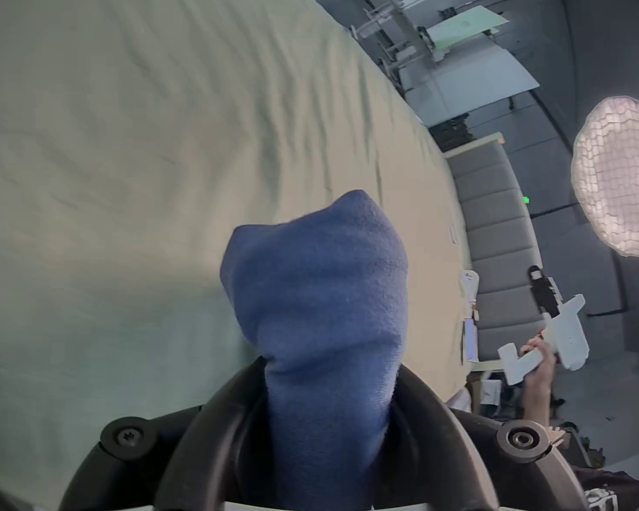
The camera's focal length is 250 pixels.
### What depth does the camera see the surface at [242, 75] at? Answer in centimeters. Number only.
24.5

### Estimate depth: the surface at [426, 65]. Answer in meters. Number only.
2.863

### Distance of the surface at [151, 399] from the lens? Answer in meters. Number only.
0.131

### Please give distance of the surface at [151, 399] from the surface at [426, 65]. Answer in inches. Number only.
177.2

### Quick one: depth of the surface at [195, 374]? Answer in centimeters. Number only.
16.1

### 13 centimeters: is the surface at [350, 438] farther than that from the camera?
No

